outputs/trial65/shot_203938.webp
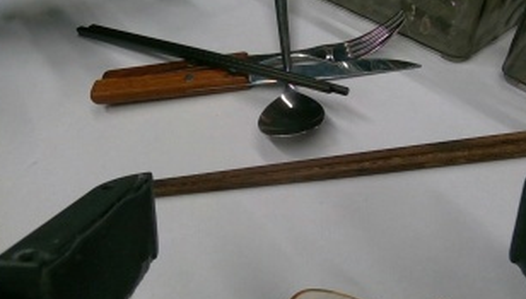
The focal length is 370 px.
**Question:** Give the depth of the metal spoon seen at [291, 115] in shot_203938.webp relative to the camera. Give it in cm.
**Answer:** 19.3

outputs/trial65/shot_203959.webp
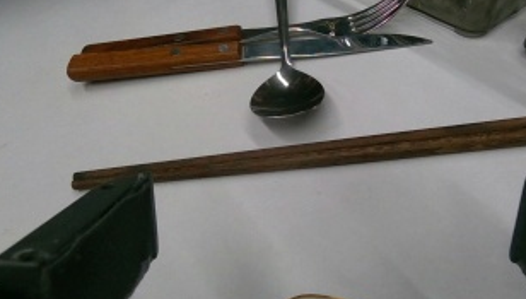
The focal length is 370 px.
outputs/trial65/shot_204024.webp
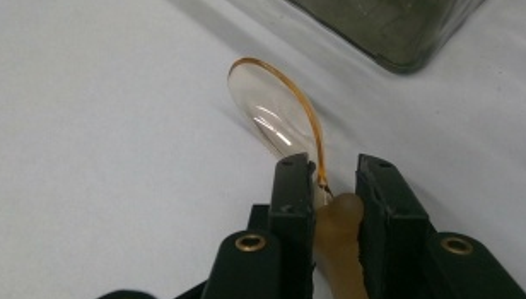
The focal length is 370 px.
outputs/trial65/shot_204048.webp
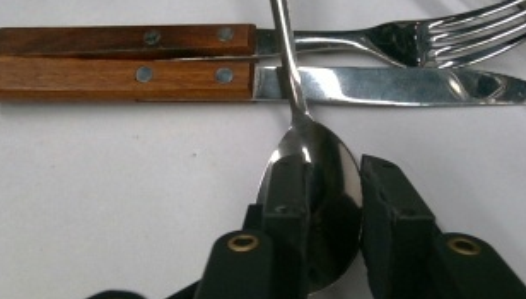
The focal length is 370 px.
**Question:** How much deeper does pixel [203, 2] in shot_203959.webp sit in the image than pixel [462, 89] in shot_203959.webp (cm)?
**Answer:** 9.9

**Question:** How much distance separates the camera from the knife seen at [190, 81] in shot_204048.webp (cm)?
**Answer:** 12.7

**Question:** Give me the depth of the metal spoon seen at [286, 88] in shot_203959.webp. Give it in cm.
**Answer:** 17.7

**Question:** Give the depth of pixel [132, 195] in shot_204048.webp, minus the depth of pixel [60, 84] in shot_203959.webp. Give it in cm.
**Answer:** -11.0

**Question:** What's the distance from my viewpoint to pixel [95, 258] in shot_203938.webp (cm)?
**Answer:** 6.3

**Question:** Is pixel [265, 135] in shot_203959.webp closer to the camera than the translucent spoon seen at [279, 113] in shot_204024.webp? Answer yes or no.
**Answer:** No

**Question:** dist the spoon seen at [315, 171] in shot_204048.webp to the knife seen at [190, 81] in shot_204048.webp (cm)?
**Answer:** 5.8

